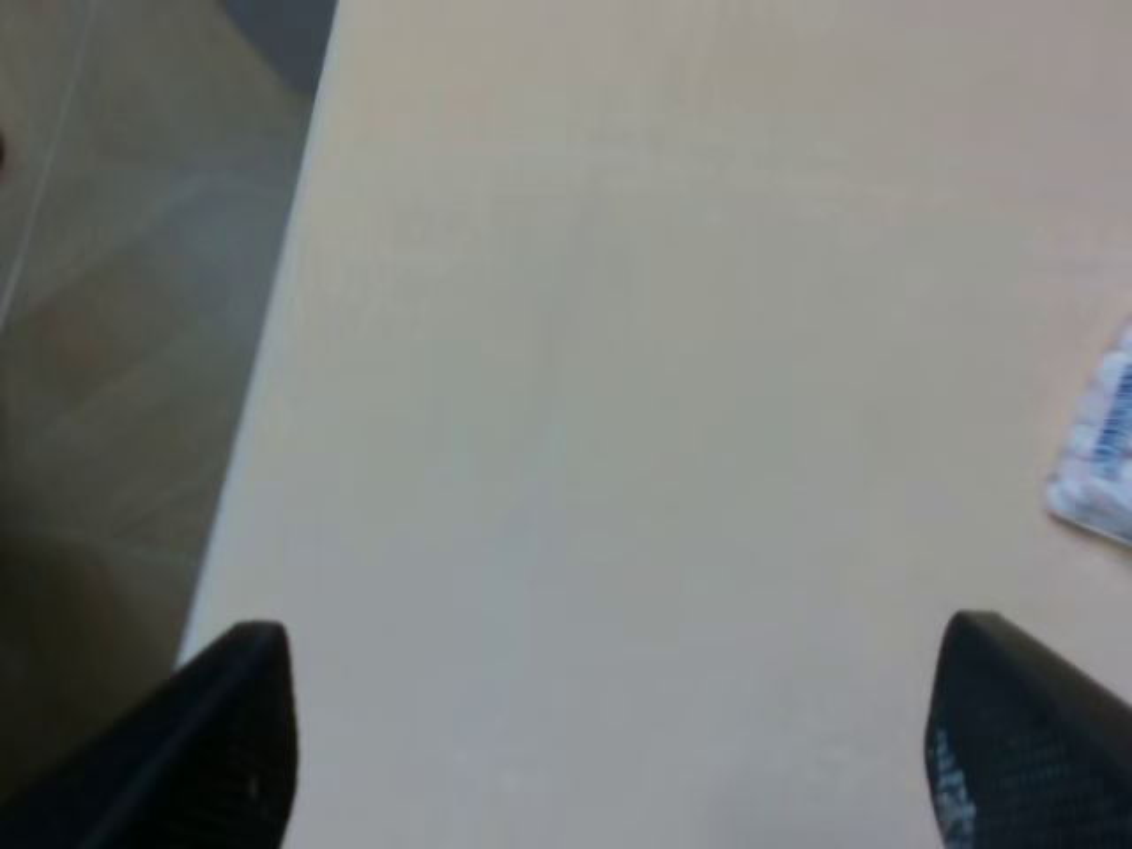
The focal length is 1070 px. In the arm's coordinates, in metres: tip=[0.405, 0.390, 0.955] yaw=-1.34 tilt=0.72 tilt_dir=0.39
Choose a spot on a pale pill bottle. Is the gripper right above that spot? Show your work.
Pale pill bottle: pixel (1099, 453)
Spot straight below the gripper: (679, 739)
Offset right in the picture ~ 0.119 m
Offset up in the picture ~ 0.075 m
Picture right, in the arm's axes = (cos(yaw), sin(yaw)) = (cos(-1.34), sin(-1.34)) = (0.229, -0.973)
Picture up, in the arm's axes = (-sin(yaw), cos(yaw)) = (0.973, 0.229)
Move = offset right * picture right + offset up * picture up = 0.119 * (0.229, -0.973) + 0.075 * (0.973, 0.229) = (0.100, -0.099) m
New position = tip + move = (0.405, 0.390) + (0.100, -0.099) = (0.505, 0.291) m
Distance to move = sqrt(0.100**2 + (-0.099)**2) = 0.141 m
Lined up (within 0.02 m)? 0.141 >= 0.02, so no
